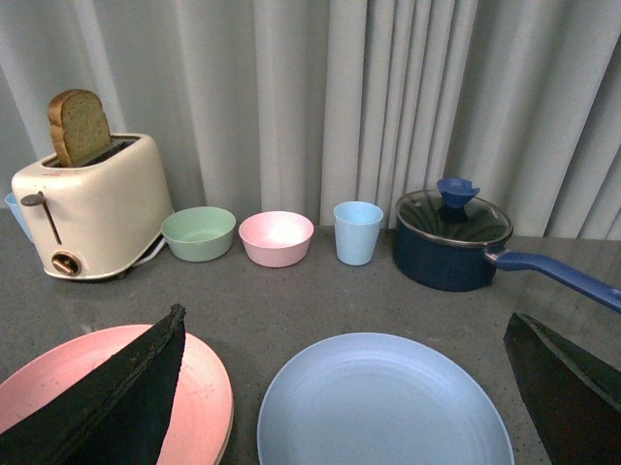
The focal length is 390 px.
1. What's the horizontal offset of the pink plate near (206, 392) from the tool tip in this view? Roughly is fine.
Left: 11 centimetres.
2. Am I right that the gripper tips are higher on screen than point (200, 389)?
Yes.
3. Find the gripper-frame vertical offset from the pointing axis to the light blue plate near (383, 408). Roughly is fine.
Down: 27 centimetres.
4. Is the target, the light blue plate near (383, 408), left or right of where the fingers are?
Right.
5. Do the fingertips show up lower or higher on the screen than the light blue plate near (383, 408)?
Higher.
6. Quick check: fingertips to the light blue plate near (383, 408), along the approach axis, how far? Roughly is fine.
17 centimetres.
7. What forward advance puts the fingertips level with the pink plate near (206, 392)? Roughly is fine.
17 centimetres.
